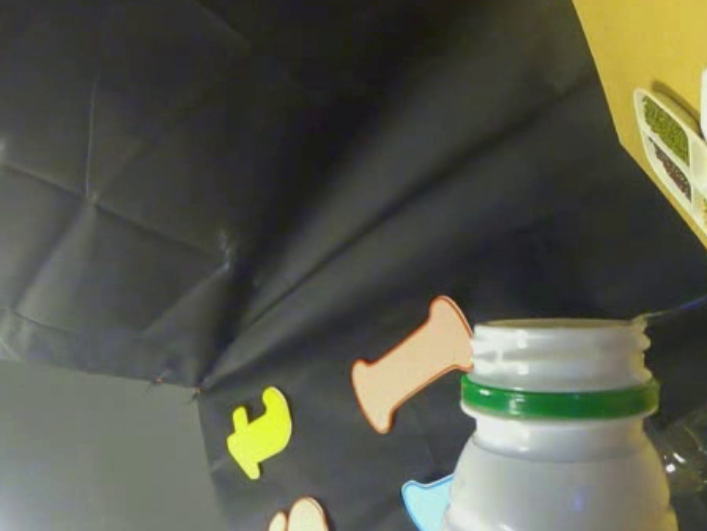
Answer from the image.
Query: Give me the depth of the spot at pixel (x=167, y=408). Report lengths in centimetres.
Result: 130.2 centimetres
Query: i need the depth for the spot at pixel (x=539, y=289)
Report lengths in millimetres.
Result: 805 millimetres
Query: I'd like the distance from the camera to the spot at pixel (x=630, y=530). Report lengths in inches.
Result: 2.9 inches
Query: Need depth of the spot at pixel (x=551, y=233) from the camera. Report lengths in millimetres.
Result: 831 millimetres
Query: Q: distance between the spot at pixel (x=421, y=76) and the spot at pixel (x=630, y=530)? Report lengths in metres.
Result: 0.812 metres
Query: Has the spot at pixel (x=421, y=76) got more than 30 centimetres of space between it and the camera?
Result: Yes
